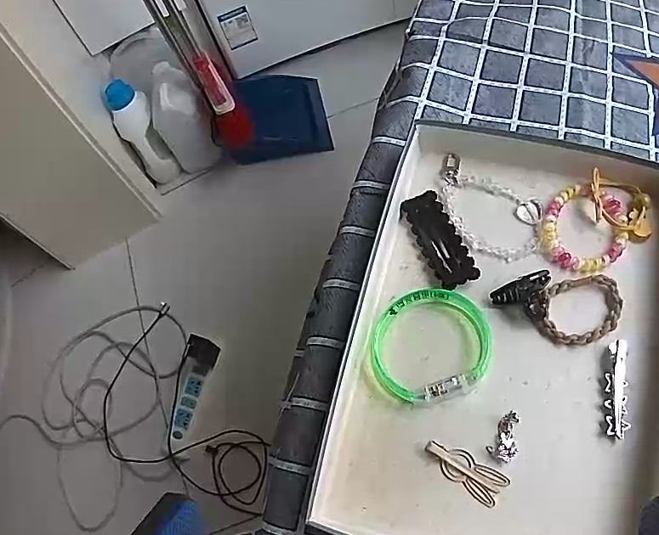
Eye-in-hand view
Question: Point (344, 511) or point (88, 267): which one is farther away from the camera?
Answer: point (88, 267)

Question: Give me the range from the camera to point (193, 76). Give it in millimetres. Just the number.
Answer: 1014

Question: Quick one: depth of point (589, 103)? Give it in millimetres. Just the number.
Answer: 404

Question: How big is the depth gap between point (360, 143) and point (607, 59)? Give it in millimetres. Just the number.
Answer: 736

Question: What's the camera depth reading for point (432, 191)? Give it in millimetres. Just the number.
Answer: 384

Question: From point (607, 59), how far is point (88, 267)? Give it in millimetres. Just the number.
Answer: 1144

